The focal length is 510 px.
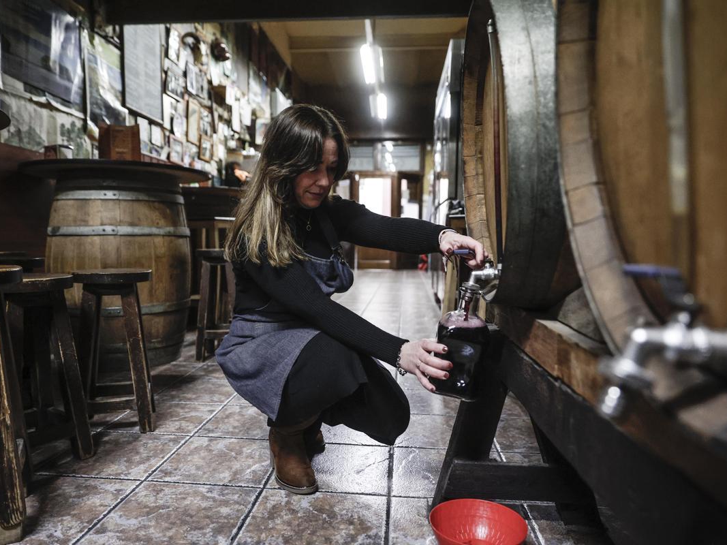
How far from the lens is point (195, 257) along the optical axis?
15.1ft

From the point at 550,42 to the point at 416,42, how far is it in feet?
35.1

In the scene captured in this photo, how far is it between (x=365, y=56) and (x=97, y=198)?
7555 mm

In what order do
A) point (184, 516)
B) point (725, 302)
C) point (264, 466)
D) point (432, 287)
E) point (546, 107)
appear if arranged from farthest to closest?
point (432, 287) > point (264, 466) > point (184, 516) > point (546, 107) > point (725, 302)

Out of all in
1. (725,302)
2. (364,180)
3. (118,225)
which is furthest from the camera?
(364,180)

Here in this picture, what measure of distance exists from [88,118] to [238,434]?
2.96 metres

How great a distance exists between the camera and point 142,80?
471cm

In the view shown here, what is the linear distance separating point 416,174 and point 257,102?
6.20m

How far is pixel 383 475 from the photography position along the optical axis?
192 centimetres

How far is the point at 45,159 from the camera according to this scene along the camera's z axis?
8.86 ft

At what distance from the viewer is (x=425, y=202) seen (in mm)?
13880

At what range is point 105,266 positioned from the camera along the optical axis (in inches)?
109

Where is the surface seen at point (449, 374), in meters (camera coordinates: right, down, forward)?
(0.21, 0.25, 1.26)

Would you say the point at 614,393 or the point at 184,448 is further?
the point at 184,448

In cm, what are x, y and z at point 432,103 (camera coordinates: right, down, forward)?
(177, -437, 1319)

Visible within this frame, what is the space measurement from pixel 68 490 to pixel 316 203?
52.5 inches

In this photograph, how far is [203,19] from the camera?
4369mm

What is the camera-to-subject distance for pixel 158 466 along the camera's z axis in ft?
6.42

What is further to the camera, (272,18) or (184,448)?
(272,18)

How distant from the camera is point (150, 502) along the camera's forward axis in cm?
169

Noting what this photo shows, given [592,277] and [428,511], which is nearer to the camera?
[592,277]

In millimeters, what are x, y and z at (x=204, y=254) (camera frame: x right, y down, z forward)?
(-1098, -124, 3477)

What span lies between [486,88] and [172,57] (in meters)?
5.08
